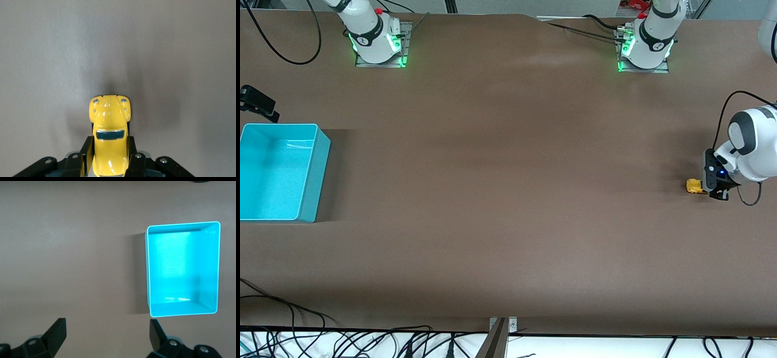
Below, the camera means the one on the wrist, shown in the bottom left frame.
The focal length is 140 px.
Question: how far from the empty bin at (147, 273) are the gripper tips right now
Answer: 41.1 cm

